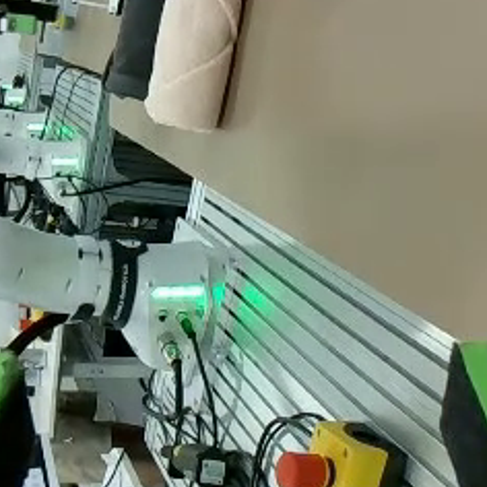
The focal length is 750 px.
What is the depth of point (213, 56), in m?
0.70
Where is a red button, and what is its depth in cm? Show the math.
Position in the image: (304, 471)
Edges: (275, 472), (331, 472)
Size in pixels = 331 − 275 = 56 px
Real size ≈ 4.9 cm
Distance = focal length × real size / size in pixels = 750 × 4.9 / 56 = 65.6 cm
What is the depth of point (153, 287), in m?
1.02
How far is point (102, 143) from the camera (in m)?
2.06
